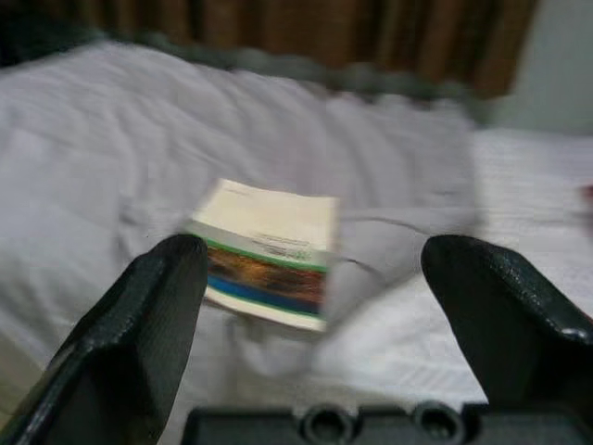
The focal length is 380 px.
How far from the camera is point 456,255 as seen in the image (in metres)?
0.089

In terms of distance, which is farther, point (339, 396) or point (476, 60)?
point (476, 60)

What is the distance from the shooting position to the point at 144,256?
0.080 m

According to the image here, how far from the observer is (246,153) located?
0.809m

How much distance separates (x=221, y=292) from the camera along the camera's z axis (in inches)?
17.06

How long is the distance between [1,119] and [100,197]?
40.8 cm

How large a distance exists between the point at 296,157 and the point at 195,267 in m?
0.737

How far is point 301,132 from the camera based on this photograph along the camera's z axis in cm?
91.3

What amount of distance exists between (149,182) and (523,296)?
0.691 m

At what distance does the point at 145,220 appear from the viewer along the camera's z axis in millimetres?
493

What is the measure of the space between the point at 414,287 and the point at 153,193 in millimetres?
459

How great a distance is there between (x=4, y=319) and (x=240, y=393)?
34.9cm

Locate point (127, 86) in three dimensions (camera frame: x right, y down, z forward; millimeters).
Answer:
(-468, -375, 1033)

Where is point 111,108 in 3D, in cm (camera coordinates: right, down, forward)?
(-45.2, -27.7, 91.3)

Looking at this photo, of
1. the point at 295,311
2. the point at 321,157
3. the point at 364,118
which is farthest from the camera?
the point at 364,118

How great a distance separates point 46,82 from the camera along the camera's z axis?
3.307ft

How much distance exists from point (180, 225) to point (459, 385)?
0.394 meters

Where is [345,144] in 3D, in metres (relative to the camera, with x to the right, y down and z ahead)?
(0.117, -0.181, 0.878)

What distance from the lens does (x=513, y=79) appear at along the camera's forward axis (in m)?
0.984

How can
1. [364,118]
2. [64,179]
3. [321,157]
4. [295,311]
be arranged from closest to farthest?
[295,311], [64,179], [321,157], [364,118]

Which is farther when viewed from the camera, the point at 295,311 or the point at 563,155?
the point at 563,155

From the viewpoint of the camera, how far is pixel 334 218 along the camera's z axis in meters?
0.601

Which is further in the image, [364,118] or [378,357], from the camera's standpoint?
[364,118]
